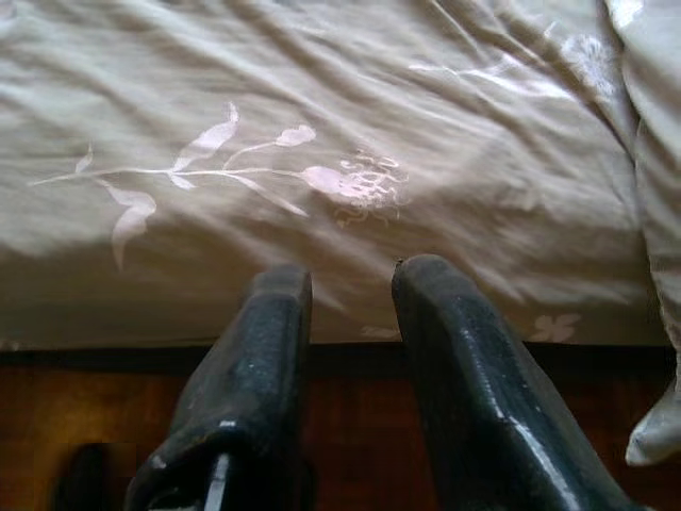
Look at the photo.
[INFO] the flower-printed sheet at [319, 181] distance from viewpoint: 0.283 m
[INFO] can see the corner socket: no
